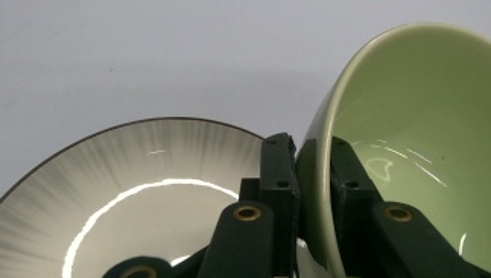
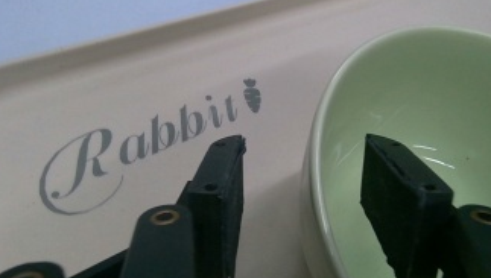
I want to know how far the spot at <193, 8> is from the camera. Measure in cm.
approximately 19.0 cm

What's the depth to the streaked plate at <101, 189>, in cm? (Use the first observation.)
approximately 18.2 cm

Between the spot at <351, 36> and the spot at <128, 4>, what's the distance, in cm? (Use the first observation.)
approximately 20.6 cm

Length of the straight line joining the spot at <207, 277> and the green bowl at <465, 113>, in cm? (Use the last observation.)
approximately 12.1 cm

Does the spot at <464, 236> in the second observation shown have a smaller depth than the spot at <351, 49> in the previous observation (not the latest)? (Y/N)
Y

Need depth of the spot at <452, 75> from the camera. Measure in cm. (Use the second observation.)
approximately 12.2 cm

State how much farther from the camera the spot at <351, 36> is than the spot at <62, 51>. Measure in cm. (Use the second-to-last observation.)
approximately 8.5 cm

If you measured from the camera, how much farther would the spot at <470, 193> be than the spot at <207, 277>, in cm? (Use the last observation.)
approximately 6.0 cm

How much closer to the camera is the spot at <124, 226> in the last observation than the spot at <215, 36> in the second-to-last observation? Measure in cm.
15.3 cm

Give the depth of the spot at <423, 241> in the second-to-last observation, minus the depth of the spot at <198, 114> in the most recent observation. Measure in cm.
-9.5 cm

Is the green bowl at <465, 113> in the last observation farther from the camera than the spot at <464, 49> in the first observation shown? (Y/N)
Y

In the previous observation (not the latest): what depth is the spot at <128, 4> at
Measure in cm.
approximately 27.4 cm

